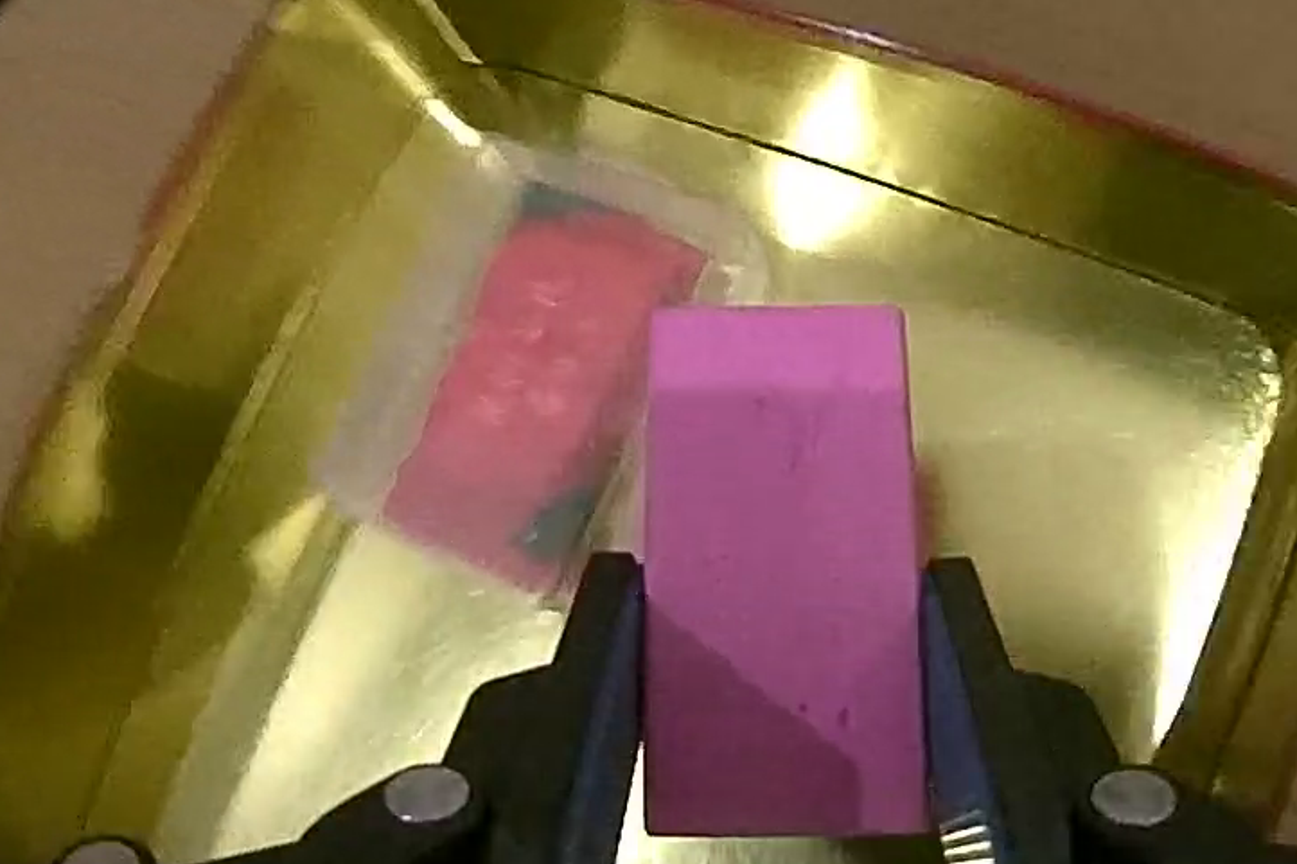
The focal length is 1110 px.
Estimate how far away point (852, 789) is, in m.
0.110
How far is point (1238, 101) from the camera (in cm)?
19.2
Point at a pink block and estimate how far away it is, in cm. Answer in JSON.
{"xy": [780, 446], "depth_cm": 12.4}
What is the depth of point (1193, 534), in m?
0.171
